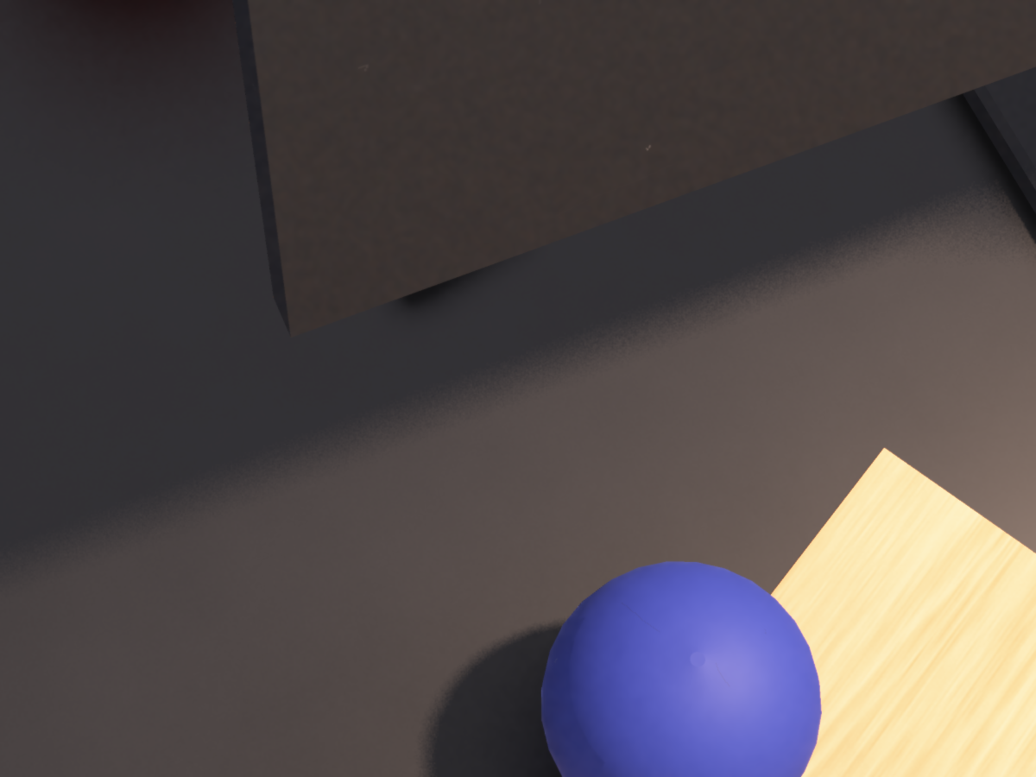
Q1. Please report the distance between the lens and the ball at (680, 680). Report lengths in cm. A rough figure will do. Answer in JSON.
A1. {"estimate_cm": 39}

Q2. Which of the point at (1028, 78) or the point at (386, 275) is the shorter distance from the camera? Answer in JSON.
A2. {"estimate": "point at (386, 275)"}

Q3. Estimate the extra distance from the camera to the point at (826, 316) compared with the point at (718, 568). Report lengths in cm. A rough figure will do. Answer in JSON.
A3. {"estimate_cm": 7}

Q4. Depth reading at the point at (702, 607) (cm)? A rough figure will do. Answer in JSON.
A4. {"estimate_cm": 40}

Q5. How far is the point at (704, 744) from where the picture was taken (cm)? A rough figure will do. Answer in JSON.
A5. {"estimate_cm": 39}

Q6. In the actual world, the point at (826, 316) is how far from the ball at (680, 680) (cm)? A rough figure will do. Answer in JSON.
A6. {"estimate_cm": 13}

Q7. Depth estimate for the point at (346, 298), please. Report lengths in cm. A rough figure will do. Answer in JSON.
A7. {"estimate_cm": 34}

